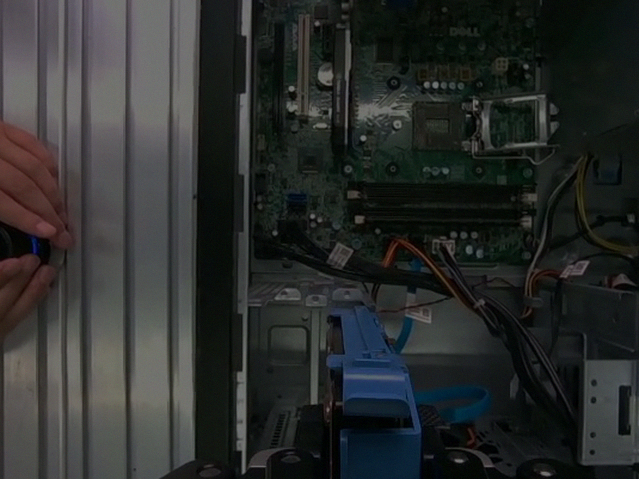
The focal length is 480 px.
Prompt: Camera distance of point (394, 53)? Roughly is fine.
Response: 414 millimetres.

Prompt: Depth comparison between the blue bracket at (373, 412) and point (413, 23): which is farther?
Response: Point (413, 23).

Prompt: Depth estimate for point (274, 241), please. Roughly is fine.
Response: 383 millimetres.

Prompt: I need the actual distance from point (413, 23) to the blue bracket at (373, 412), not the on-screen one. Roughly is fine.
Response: 380 millimetres.

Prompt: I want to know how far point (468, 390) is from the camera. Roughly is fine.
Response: 302 millimetres.

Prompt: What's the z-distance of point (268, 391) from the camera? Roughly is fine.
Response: 424 millimetres.

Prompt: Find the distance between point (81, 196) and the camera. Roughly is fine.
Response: 437 millimetres.

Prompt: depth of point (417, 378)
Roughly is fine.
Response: 429 millimetres.

